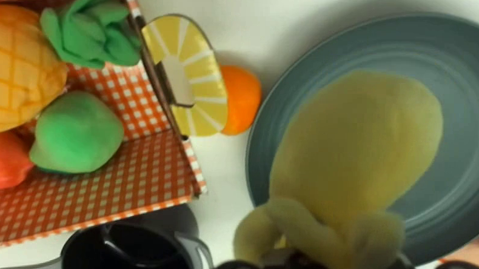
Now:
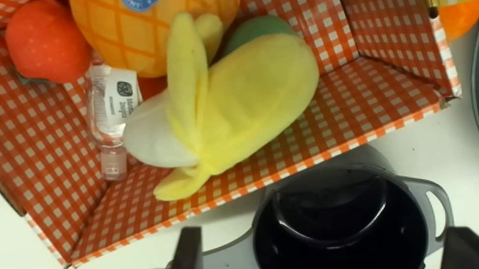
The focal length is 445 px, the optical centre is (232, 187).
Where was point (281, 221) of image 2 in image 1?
[106, 241]
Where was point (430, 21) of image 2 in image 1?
[183, 142]
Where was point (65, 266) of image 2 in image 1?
out of view
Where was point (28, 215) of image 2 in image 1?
out of view
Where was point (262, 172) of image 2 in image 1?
[63, 222]
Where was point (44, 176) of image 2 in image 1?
out of view
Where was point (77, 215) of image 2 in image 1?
out of view
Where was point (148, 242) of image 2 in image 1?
out of view
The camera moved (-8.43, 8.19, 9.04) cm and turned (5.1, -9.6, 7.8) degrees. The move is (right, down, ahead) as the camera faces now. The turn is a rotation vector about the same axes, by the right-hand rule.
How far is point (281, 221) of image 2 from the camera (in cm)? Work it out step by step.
Match in image 1: (106, 241)
Lens distortion: small
Corrected for the turn = (106, 241) rotated by (-5.1, 9.6, -7.8) degrees = (193, 291)
Disparity in x = 193 − 281 = -88 px
Pixels from centre = 193 − 232 = -39 px
Depth = (focal length × move right − pixels from centre × move ahead) ÷ disparity = (445 × (-8.43) − (-39) × 9.04) ÷ (-88) = (-3751.35 − (-352.56)) ÷ (-88) = -3398.79 ÷ (-88) = 38.6 cm
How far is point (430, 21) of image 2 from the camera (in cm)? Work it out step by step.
Match in image 1: (183, 142)
Lens distortion: small
Corrected for the turn = (183, 142) rotated by (-5.1, 9.6, -7.8) degrees = (255, 184)
Disparity in x = 255 − 430 = -175 px
Pixels from centre = 255 − 232 = 23 px
Depth = (focal length × move right − pixels from centre × move ahead) ÷ disparity = (445 × (-8.43) − 23 × 9.04) ÷ (-175) = (-3751.35 − 207.92) ÷ (-175) = -3959.27 ÷ (-175) = 22.6 cm
